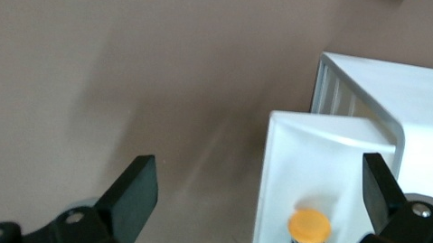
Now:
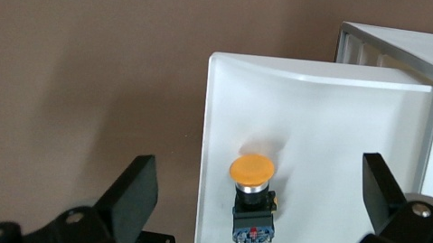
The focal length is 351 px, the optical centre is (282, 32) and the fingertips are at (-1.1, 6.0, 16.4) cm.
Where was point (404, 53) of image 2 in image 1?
[373, 102]
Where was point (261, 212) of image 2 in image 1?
out of view
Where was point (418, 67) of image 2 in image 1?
[384, 119]
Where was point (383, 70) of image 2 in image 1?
[351, 122]
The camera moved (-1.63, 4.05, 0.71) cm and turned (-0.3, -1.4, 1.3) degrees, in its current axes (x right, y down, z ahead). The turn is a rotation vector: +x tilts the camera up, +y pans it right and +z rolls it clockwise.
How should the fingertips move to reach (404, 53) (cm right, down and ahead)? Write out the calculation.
Match in image 1: (373, 102)
Lens distortion: small
Corrected for the turn = (373, 102) rotated by (0.3, 1.4, -1.3) degrees = (384, 98)
Disparity in y = 98 − 53 = 45 px
Pixels from centre = 98 − 32 = 66 px
Depth = (focal length × move down − pixels from centre × move ahead) ÷ disparity = (351 × 4.05 − 66 × 0.71) ÷ 45 = (1421.55 − 46.86) ÷ 45 = 1374.69 ÷ 45 = 30.5 cm
Right of the camera = (x − centre x) × depth ÷ focal length = (404 − 282) × 30.5 ÷ 351 = 10.6 cm
Down from the camera = (y − centre y) × depth ÷ focal length = (53 − 32) × 30.5 ÷ 351 = 1.8 cm
Offset = (right, down, depth) − fingertips = (10.6, 1.8, 30.5) − (-1.1, 6.0, 16.4) = (11.7, -4.2, 14.1) cm
Between the fingers? no
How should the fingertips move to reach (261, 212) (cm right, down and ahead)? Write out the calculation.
Match in image 1: out of view, so can't triangulate
Estimated depth ≈ 29.6 cm
Right of the camera ≈ -1.8 cm
Down from the camera ≈ 15.4 cm
Offset = (right, down, depth) − fingertips = (-1.8, 15.4, 29.6) − (-1.1, 6.0, 16.4) = (-0.7, 9.4, 13.2) cm
Between the fingers? no
